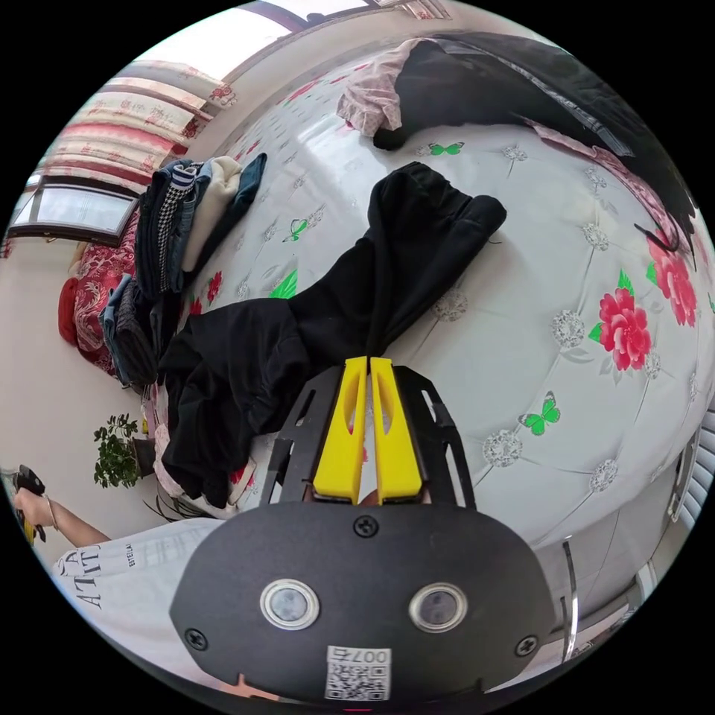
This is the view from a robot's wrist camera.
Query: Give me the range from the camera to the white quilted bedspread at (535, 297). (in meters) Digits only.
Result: 0.196
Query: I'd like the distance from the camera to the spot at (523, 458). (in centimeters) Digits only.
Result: 19.2
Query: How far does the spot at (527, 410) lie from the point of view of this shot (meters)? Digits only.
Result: 0.198
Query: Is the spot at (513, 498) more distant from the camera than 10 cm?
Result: yes
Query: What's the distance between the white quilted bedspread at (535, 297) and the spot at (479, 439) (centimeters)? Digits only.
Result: 19.1
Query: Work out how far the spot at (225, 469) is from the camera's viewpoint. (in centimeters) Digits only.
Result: 47.0
